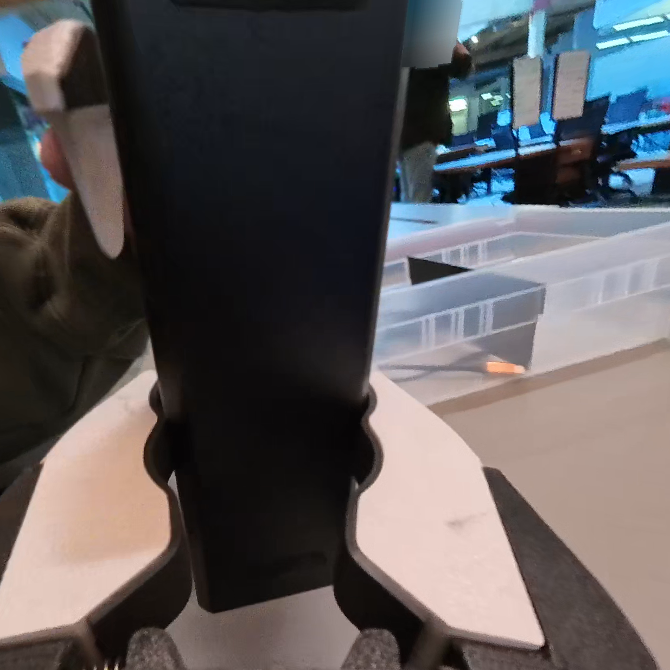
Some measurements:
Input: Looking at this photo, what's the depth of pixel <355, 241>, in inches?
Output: roughly 3.5 inches
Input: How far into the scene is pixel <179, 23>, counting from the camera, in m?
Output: roughly 0.067 metres
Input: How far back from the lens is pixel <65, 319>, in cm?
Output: roughly 23.9 centimetres
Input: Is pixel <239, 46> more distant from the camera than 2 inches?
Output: yes
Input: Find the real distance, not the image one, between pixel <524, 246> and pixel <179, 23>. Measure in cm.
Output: roughly 56.1 centimetres
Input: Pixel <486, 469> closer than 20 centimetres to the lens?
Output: yes
